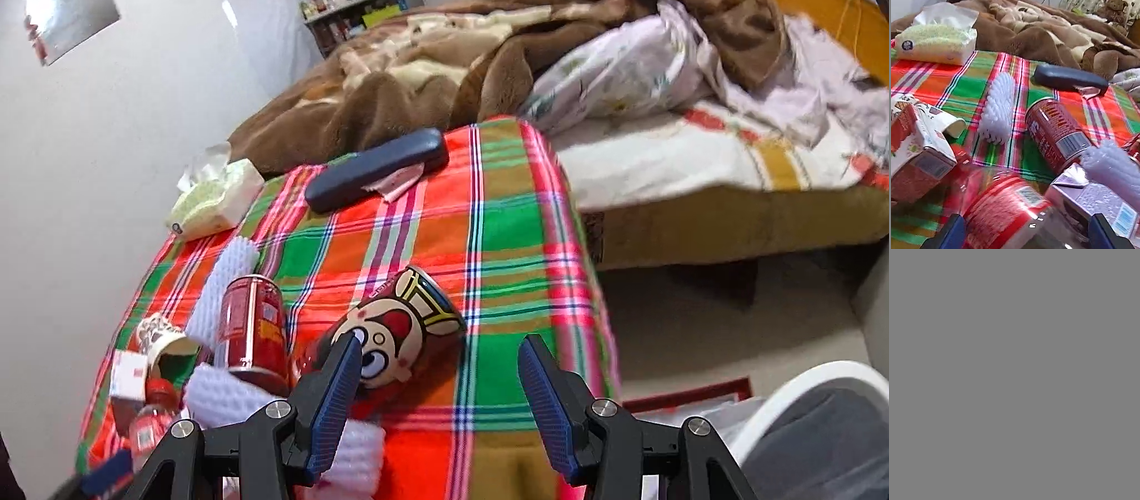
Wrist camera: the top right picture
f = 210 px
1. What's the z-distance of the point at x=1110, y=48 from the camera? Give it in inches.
27.9 inches
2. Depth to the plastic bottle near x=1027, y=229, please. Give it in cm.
10.3 centimeters
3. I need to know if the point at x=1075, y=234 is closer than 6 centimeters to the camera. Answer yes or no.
No
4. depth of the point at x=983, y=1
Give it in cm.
97.4 centimeters
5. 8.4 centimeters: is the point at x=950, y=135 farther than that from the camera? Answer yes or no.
Yes
